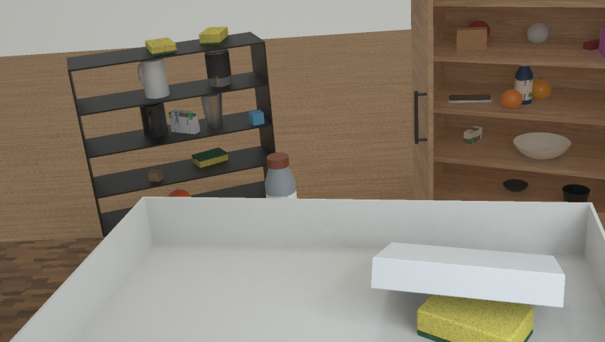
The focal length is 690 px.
> Estimate how far from the lens the point at (599,204) is. (in m)
2.319 m
> Roughly how much farther back than the sponge seen at (474,320) is the point at (601,215) (m)?
0.265 m
> I need the actual distance from the sponge seen at (474,320) to the point at (587,253), not the on-screen one. (in m)
0.238 m
> Please tell me the depth of the box seen at (469,273) as seen from the camera. (in m)
0.702 m
> the point at (408,237) vs the point at (533,189), which is further away
The point at (533,189)
> Check whether the distance from the camera to the point at (84,58) exceeds 5 m.
No
